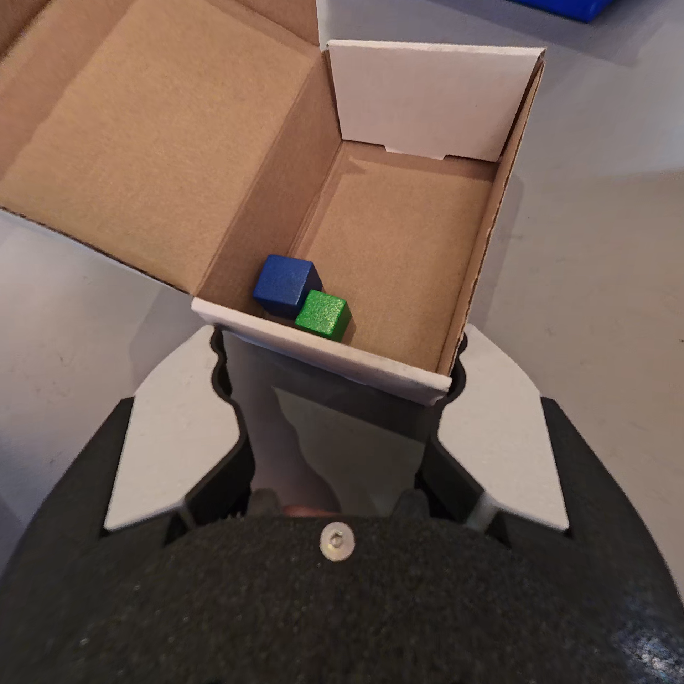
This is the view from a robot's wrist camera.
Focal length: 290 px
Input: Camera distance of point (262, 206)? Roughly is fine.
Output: 0.14 m
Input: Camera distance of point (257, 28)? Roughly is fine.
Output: 0.14 m
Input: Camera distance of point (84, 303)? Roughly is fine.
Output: 0.20 m
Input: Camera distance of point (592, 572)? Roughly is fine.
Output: 0.05 m
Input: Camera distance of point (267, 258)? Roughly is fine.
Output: 0.15 m
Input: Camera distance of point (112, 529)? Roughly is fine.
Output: 0.05 m
